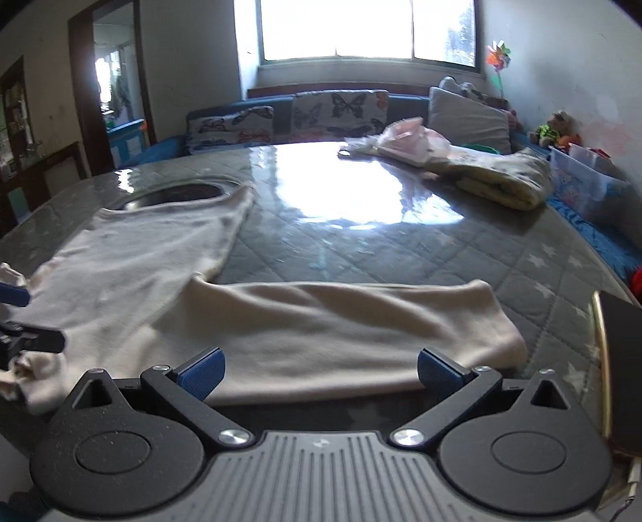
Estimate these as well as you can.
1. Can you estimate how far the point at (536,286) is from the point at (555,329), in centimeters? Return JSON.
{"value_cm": 5.3}
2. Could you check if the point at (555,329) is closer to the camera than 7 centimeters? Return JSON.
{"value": false}
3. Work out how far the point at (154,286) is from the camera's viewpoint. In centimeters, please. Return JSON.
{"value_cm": 23.0}
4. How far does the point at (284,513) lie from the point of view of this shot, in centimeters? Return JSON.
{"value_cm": 3.6}
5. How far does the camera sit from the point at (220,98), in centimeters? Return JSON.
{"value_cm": 178.7}
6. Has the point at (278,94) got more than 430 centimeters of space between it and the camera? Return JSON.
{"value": false}
